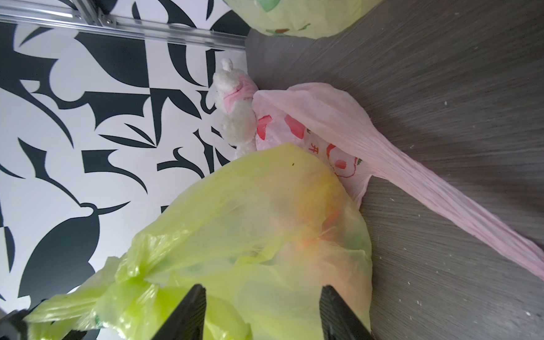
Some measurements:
distance from camera to the spot at pixel 395,72? Report lengths in m. Tell me briefly.
Answer: Close to 0.217 m.
Say which is more distant from the camera: the spot at pixel 362,161 or the spot at pixel 106,41. Tell me briefly.
Answer: It would be the spot at pixel 106,41.
How far away does the spot at pixel 400,32 sit from the point where this was shot? Report lengths in m. Tell me briefly.
Answer: I'd estimate 0.209 m.
I'm checking: the spot at pixel 37,19 further than 0.27 m from the camera? Answer yes or no.
Answer: yes
What distance is the spot at pixel 394,195 from the camera at? Report lengths in m. Tell me briefly.
Answer: Looks like 0.228 m.
Distance between the spot at pixel 394,195 and the spot at pixel 106,41 please
Report lengths in m. Tell me briefly.
Answer: Close to 0.757 m.
Give the depth of the spot at pixel 182,165 relative to the camera. Report lengths in m. Tell me briefly.
Answer: Maybe 0.636 m.
